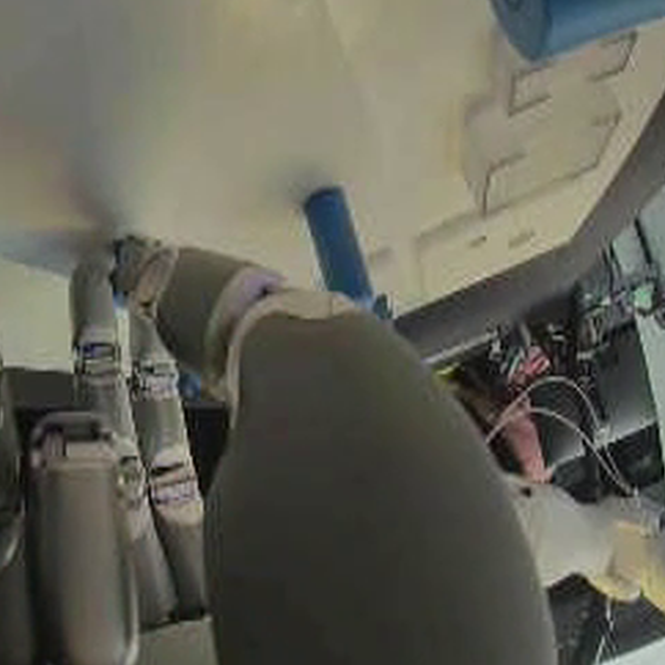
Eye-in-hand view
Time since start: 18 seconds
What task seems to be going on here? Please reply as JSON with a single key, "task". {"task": "robot hand working at a pale board with pegs"}
distance from the small blue pin located at (333, 243) to point (421, 42)? Tell me briefly. ~6.1cm
Where along the depth axis is the small blue pin located at (333, 243), counting from the camera? Tell me briefly. Depth: 13.0cm.
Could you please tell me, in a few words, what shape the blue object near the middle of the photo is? A slim cylinder
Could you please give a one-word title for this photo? Robotics
Measured from the camera, is point (37, 199) farther than point (485, 158)? No.
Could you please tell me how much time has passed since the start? 18 seconds have passed since the start.
Now determine: point (168, 12) or point (421, 42), which is farther from the camera? Tell me briefly. Point (421, 42) is farther.
